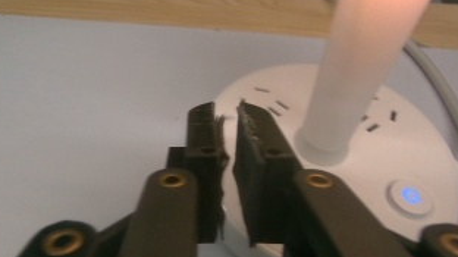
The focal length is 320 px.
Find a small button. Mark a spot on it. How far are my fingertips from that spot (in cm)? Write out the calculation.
Where the fingertips would meet: pixel (219, 132), depth ≈ 11.2 cm
Small button: pixel (410, 197), depth ≈ 12.9 cm
Ahead = object depth - fingertip depth = 12.9 - 11.2 = 1.7 cm
Right of the fingertips ≈ 7.9 cm
Down from the fingertips ≈ 2.7 cm
Total distance = √(ahead² + right² + down²) = √(1.7² + 7.9² + 2.7²) = 8.5 cm
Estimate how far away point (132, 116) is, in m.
0.205
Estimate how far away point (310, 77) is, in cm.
17.8
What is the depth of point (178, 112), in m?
0.206
